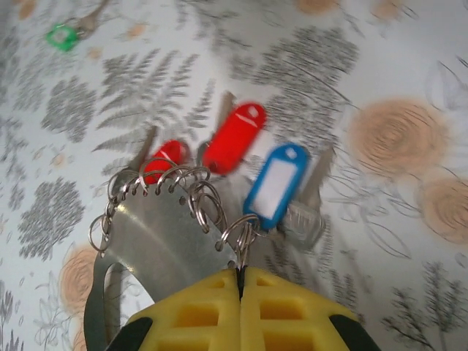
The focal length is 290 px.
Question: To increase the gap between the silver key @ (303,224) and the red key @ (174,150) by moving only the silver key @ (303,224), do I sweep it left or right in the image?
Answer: Right.

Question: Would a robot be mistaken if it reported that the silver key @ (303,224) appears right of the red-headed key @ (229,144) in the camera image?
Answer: No.

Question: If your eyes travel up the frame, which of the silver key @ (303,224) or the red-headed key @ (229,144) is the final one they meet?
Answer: The red-headed key.

